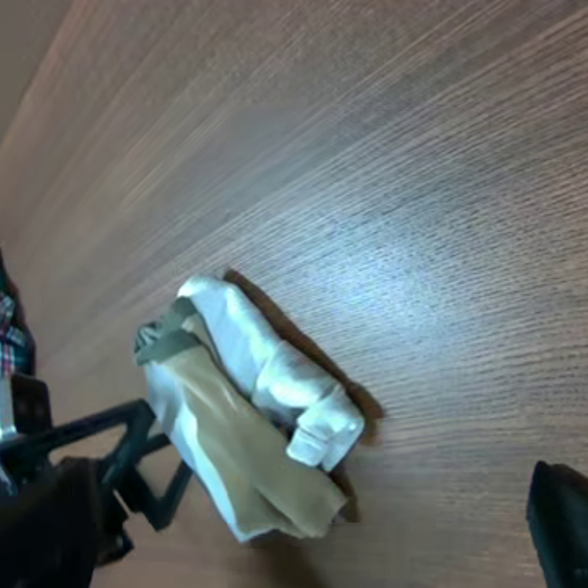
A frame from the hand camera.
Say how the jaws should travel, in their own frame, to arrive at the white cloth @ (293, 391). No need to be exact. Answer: Left by 2 centimetres, down by 10 centimetres, forward by 17 centimetres.
